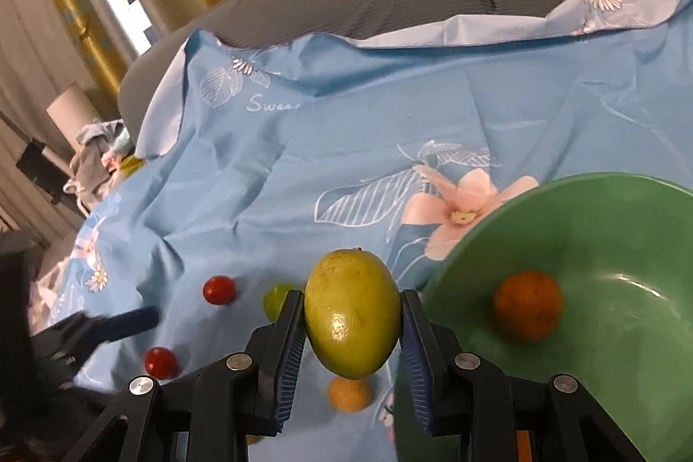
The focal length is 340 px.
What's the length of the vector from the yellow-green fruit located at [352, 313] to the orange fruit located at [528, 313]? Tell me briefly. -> About 11.3 cm.
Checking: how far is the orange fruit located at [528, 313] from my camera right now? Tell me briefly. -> 15.8 cm from the camera.
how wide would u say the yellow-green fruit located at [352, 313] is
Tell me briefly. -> Around 3.2 cm across.
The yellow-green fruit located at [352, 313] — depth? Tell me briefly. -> Roughly 10.2 cm.
